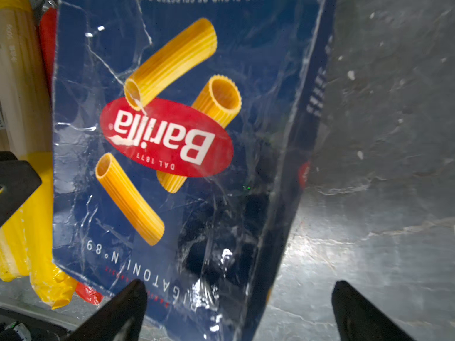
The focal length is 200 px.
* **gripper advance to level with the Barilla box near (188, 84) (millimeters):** 40
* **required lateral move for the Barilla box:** left
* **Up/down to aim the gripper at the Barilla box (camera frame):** up
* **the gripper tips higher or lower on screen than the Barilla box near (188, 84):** lower
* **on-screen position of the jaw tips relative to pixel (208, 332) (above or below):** above
